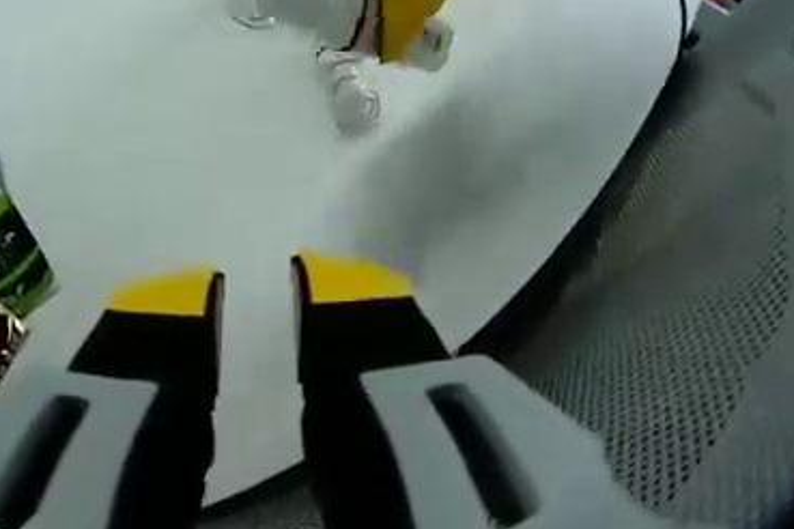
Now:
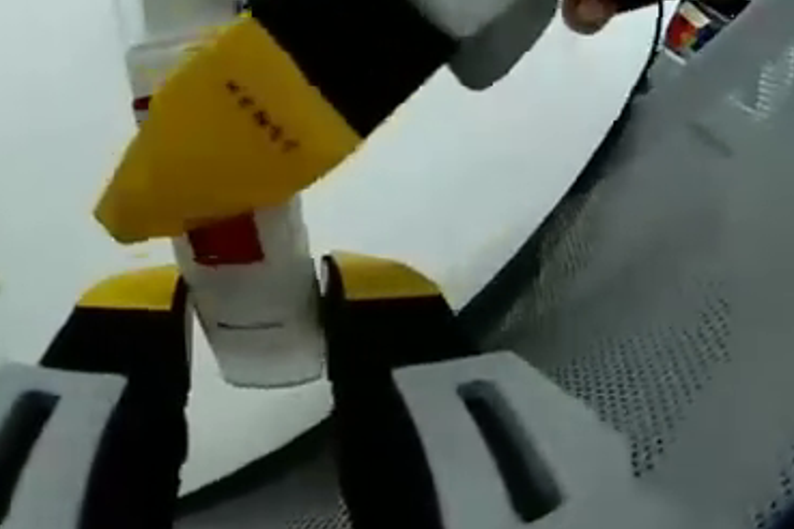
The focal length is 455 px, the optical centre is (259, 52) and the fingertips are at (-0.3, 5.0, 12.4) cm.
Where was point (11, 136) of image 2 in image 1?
[61, 132]
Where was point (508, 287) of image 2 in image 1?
[573, 254]
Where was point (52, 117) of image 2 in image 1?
[101, 110]
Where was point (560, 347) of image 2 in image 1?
[624, 314]
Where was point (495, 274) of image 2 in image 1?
[559, 243]
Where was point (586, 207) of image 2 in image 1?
[645, 170]
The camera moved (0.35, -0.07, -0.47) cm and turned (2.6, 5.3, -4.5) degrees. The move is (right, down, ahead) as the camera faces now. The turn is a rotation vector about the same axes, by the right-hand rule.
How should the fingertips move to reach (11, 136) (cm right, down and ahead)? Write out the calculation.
In image 1: (61, 132)
Lens distortion: too large to triangulate
Depth by eye: about 30.0 cm
Right of the camera: about -18.5 cm
Down from the camera: about 6.3 cm
Offset = (right, down, depth) - fingertips = (-18.5, 6.3, 30.0) - (-0.3, 5.0, 12.4) = (-18.2, 1.3, 17.6) cm
Would the fingertips close on that exact spot? no
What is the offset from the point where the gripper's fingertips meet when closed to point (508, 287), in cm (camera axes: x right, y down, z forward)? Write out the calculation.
In image 1: (573, 254)
Lens distortion: too large to triangulate
Depth by eye: about 17.9 cm
Right of the camera: about 12.4 cm
Down from the camera: about 11.7 cm
Offset = (right, down, depth) - fingertips = (12.4, 11.7, 17.9) - (-0.3, 5.0, 12.4) = (12.7, 6.7, 5.5) cm
Would the fingertips close on that exact spot? no
